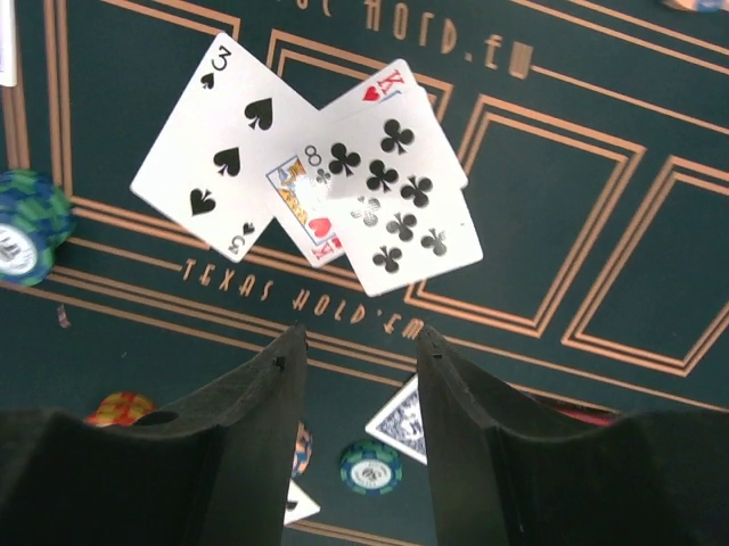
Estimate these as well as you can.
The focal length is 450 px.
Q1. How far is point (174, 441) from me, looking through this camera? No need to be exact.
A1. 5cm.

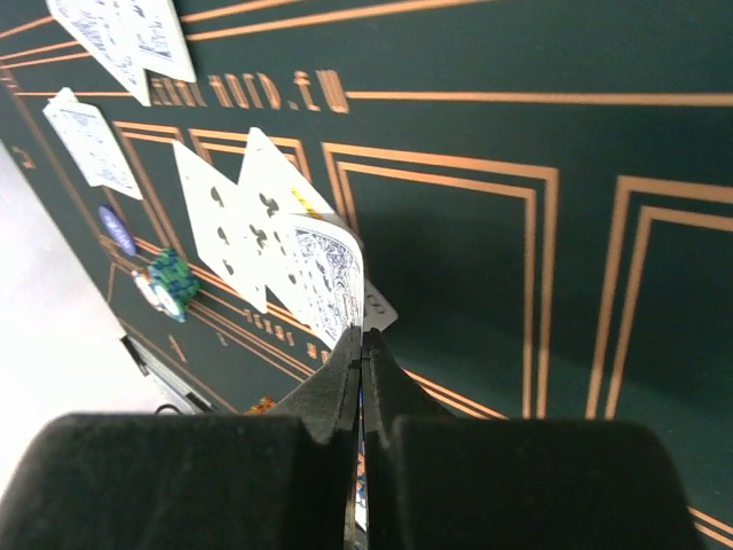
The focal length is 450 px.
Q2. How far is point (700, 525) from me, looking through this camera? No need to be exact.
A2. 13cm.

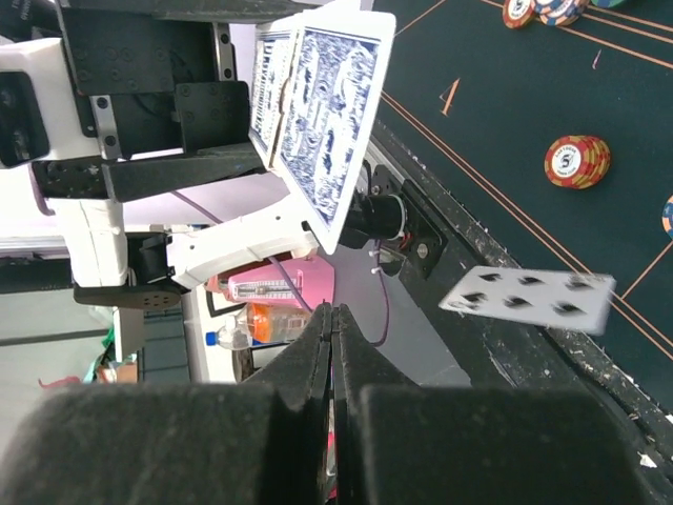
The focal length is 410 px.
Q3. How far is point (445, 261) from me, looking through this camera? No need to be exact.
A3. 52cm.

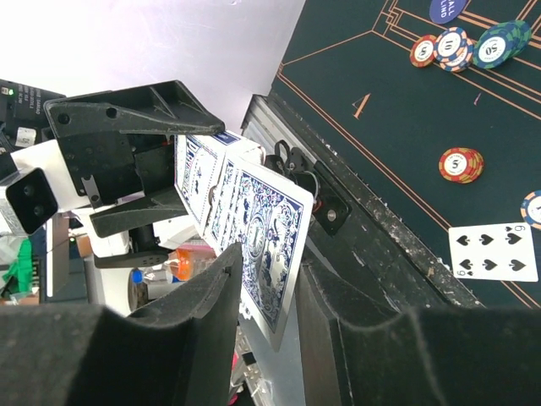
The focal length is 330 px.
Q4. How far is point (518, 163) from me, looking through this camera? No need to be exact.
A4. 36cm.

